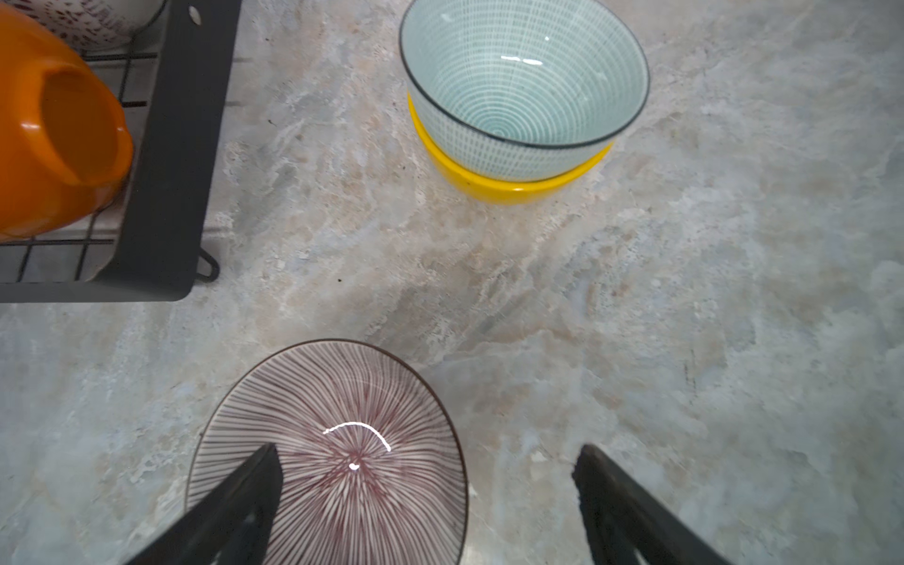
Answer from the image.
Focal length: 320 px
What's the sideways direction that gets the gripper clear of the pale teal ribbed bowl at <523, 73>? Answer: left
If the pale teal ribbed bowl at <523, 73> marks the destination, how far should the yellow bowl at <509, 189> travel left/right, up/down and forward/back as the camera sees it? Answer: right by 1.7cm / up by 7.3cm / forward by 3.4cm
